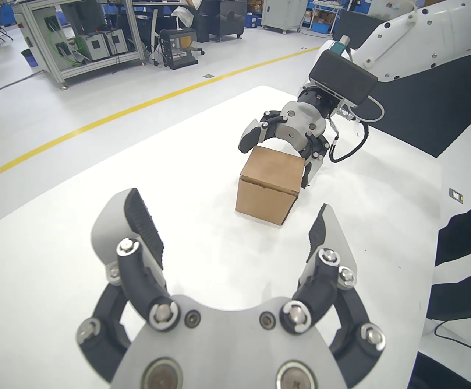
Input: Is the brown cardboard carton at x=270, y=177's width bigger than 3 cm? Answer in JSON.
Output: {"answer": true}
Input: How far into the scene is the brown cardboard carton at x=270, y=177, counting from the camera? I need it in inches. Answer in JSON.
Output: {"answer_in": 9.4}
